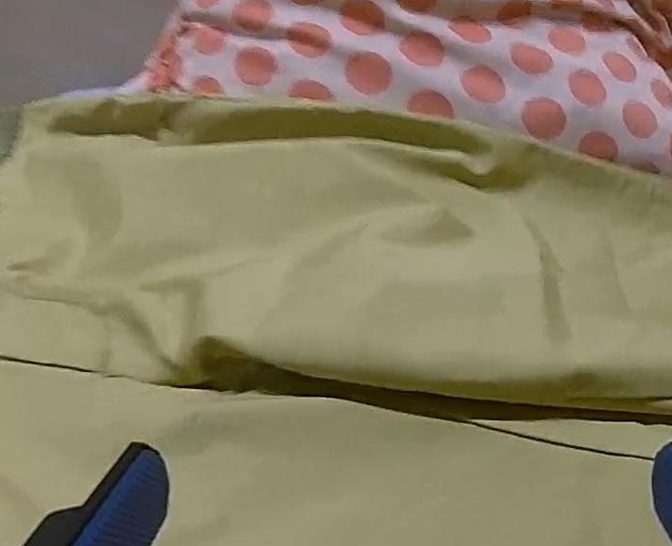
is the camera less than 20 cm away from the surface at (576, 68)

No.

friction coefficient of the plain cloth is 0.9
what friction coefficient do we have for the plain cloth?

The plain cloth's friction coefficient is 0.9.

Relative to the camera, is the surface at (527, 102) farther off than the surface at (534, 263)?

Yes.

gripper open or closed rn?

open

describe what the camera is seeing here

Wrinkled yellow-green fabric with a fold across it fills most of the view, with white cloth with coral polka dots behind it and blue and black gripper fingertips at the lower edges.

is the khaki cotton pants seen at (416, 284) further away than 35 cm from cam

No.

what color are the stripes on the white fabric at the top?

no stripes, it has polka dots

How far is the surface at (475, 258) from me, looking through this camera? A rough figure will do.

27 cm.

